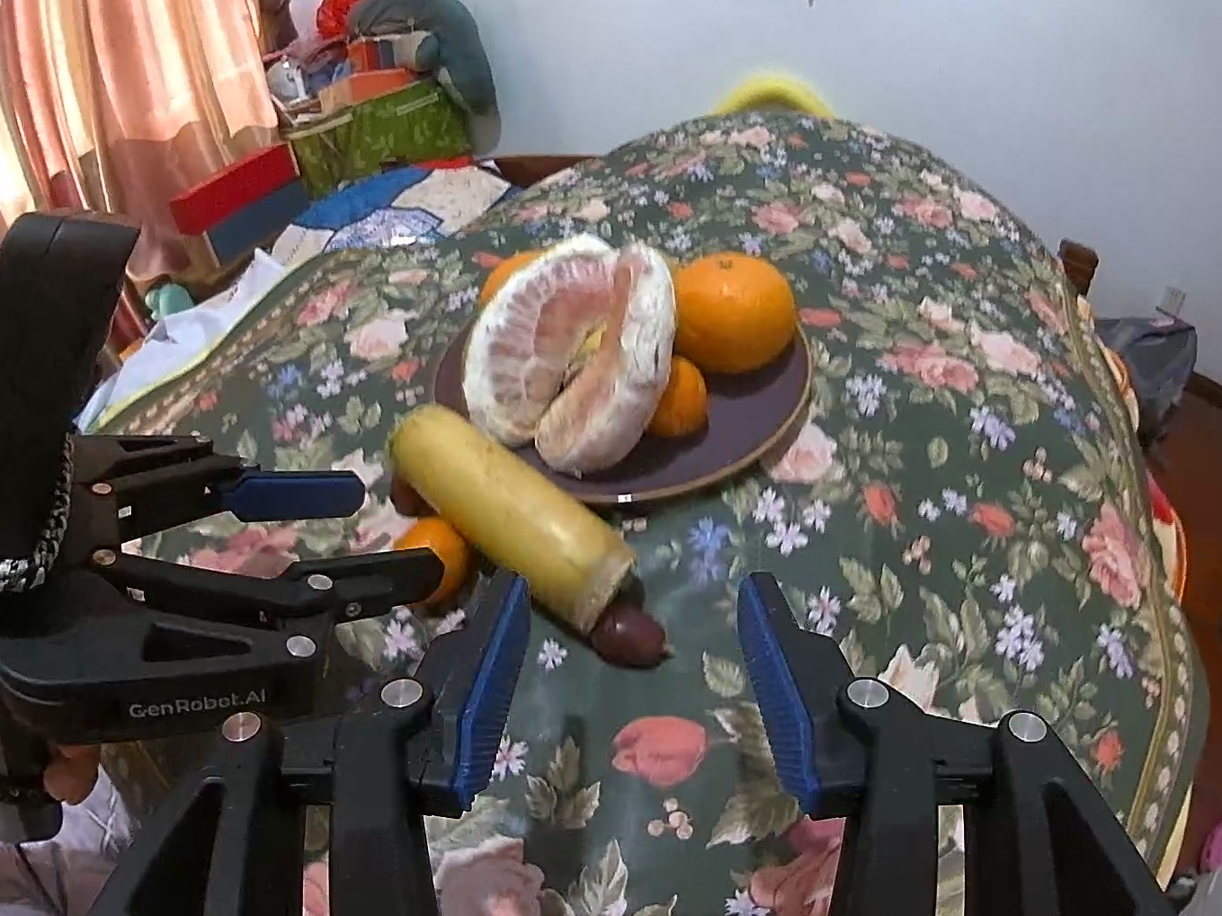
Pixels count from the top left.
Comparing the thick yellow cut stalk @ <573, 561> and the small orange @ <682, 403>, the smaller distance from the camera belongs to the thick yellow cut stalk.
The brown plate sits two hundred fifty-seven millimetres from the camera.
